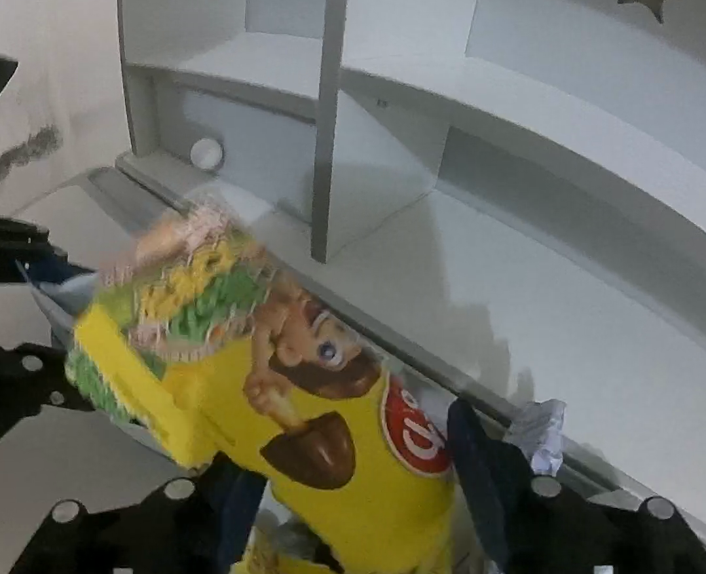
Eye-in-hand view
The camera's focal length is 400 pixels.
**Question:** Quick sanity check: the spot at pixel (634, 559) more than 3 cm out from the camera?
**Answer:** Yep.

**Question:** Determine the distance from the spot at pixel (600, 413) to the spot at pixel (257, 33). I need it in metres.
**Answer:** Around 0.460 m.

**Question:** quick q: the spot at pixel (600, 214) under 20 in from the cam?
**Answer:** Yep.

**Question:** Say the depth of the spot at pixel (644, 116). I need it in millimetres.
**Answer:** Around 203 mm.

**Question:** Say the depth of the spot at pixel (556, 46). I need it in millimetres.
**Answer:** Around 219 mm.

